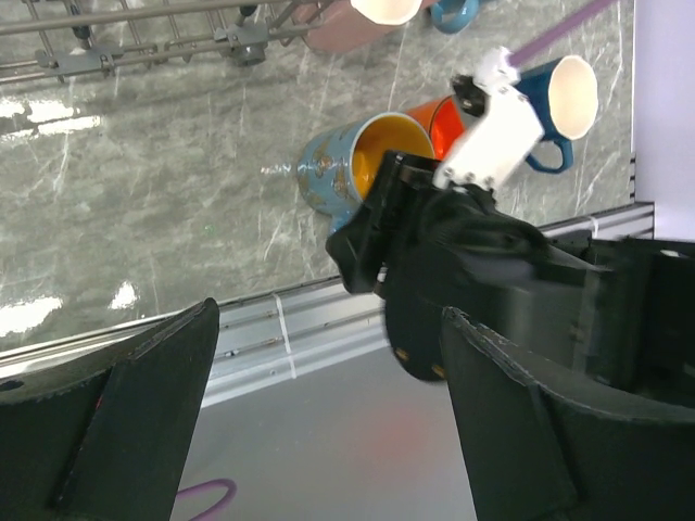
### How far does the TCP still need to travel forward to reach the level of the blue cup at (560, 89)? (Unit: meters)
It's 0.353 meters.

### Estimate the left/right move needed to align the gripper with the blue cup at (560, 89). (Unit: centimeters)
It comes to 23.2 centimeters right.

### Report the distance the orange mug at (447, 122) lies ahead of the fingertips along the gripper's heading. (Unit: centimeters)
I'd say 31.9 centimeters.

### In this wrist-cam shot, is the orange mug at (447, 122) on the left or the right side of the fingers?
Confirmed: right.

